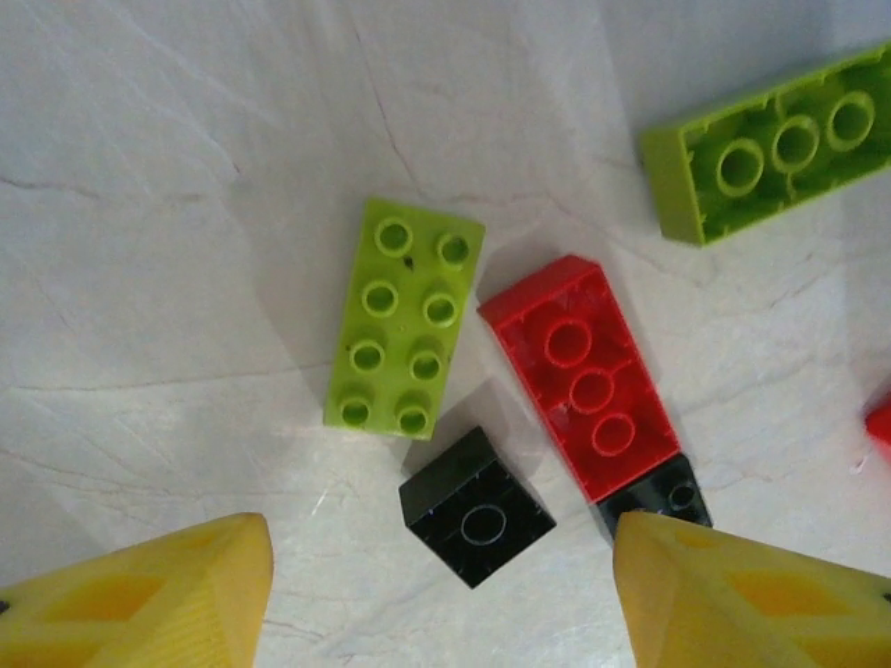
**Question:** Suppose the image is rotated so its left edge becomes the top edge. Would the lime-green studded rectangular plastic brick at x=404, y=316 be below or above the red rectangular plastic brick at x=589, y=373?
**Answer:** above

**Question:** For someone facing the camera, would it be right to tell them the red rectangular plastic brick at x=589, y=373 is on their left compared to the lime-green studded rectangular plastic brick at x=404, y=316?
**Answer:** yes

